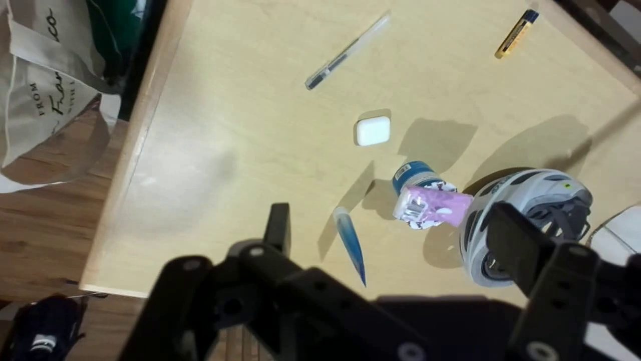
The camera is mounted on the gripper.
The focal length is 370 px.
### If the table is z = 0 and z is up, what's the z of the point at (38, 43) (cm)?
4.2

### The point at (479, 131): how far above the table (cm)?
0.0

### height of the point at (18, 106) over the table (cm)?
3.5

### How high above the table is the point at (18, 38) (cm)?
4.4

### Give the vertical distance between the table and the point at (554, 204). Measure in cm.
12.5

